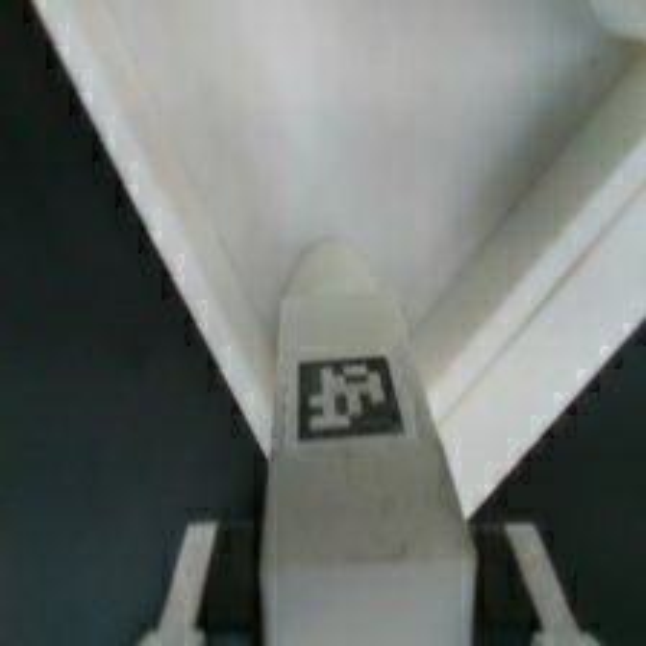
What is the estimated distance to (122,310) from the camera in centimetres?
15.6

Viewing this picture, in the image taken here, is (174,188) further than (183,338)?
No

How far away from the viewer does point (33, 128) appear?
0.143m

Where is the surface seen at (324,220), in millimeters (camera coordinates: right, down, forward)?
(-1, -18, 152)

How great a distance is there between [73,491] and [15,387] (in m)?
0.028

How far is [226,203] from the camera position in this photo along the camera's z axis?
0.149m

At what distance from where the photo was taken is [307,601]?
6.6 cm

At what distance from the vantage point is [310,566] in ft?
0.213

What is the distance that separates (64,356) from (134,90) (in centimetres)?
6.1

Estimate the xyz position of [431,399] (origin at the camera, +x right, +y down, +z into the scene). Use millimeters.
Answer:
(31, 14, 137)

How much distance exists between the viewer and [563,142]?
0.153m

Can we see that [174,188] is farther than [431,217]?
No

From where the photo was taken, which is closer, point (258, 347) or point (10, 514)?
point (258, 347)

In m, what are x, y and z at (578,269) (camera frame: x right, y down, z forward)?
(0.073, -0.008, 0.133)

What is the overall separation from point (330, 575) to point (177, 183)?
3.79 inches

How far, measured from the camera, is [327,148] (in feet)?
0.486

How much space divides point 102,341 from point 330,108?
90 millimetres

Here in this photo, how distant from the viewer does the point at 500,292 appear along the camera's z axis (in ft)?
0.452

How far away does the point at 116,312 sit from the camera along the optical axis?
0.511 ft
